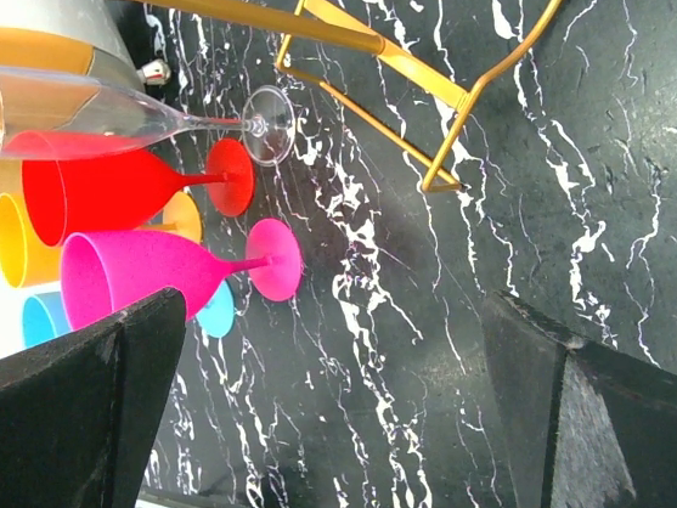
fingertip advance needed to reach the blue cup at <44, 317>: 159 mm
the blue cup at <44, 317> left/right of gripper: left
